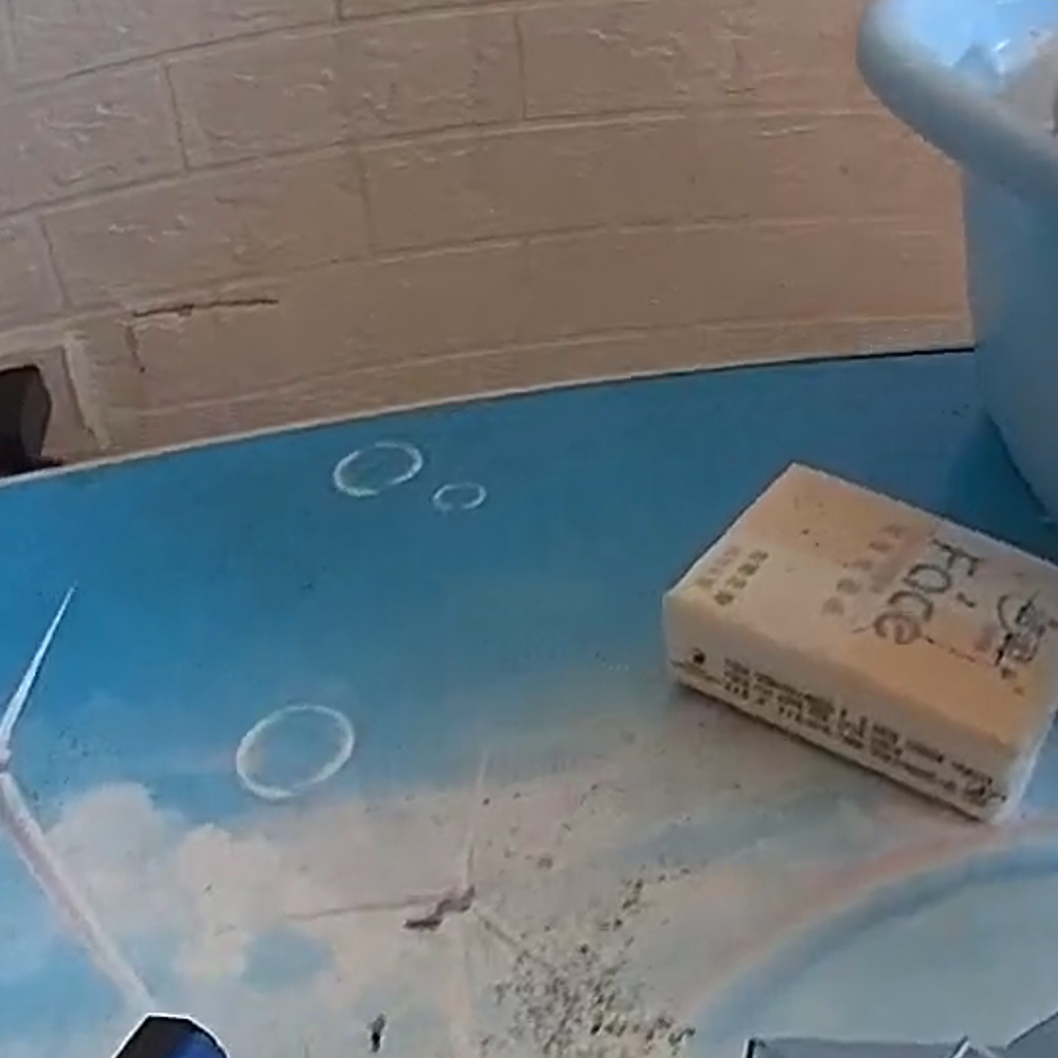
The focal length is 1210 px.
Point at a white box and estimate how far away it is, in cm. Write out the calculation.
Position in the image: (908, 641)
Endpoints: (709, 550), (1057, 709)
Size in pixels = sqrt((1057 - 709)^2 + (709 - 550)^2) = 383 px
Real size: about 6.1 cm
Depth = focal length * real size / size in pixels = 1210 * 6.1 / 383 = 19.3 cm
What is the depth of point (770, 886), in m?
0.179
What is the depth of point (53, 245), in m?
0.611
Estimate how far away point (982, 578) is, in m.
0.195
